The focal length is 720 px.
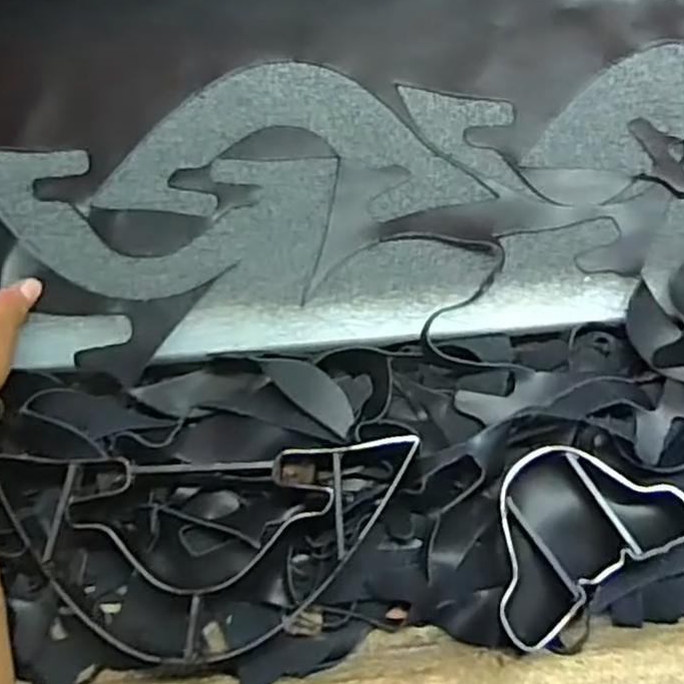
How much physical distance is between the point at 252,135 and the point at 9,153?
172mm

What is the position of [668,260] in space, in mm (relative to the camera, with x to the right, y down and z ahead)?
(227, -58, 478)

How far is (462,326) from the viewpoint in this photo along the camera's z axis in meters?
0.483

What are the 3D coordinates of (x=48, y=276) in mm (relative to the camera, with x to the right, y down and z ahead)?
(-196, -48, 507)

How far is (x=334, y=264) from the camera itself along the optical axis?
0.500 meters

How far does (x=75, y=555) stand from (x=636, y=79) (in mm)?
508

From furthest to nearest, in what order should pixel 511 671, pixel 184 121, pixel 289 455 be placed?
pixel 184 121
pixel 289 455
pixel 511 671

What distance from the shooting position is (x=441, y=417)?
1.613 feet

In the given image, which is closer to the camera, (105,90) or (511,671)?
(511,671)

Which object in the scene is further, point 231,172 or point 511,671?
point 231,172

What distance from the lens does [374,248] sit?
50.0cm

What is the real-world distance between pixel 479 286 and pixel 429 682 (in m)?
0.242

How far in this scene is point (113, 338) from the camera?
0.506 m

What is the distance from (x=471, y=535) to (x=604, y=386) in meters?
0.132

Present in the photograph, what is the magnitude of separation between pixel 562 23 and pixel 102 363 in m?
0.412

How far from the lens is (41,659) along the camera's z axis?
473 mm

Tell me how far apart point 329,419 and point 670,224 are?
273 mm

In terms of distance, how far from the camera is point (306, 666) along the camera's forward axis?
1.504ft

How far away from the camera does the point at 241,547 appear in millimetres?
477

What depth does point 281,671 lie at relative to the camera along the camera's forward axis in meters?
0.457

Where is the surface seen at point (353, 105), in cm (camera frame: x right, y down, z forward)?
(1.0, -17.7, 51.9)

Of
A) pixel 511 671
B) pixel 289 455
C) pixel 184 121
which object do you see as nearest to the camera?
pixel 511 671
